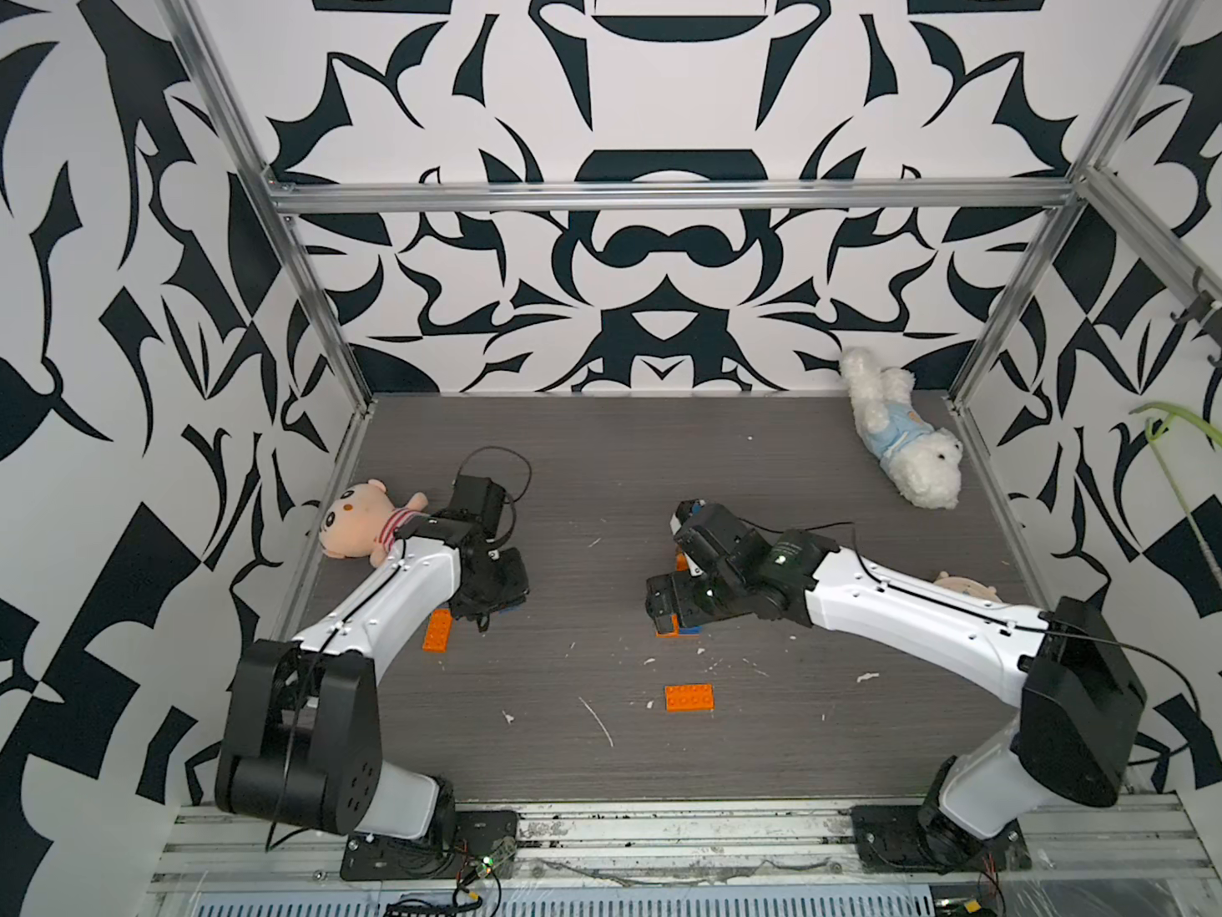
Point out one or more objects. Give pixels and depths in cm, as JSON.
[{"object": "flat orange 2x4 lego plate", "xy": [679, 696], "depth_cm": 86.0}]
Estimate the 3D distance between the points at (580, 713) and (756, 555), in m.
0.38
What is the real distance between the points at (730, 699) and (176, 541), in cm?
74.4
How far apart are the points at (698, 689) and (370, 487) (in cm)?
59.3
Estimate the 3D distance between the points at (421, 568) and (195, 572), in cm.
44.1
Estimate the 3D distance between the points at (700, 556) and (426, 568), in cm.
26.9
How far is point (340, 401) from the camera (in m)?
1.24
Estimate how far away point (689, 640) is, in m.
0.92
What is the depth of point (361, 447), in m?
1.19
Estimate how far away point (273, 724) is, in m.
0.47
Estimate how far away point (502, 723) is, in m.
0.85
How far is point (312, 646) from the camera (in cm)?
46.4
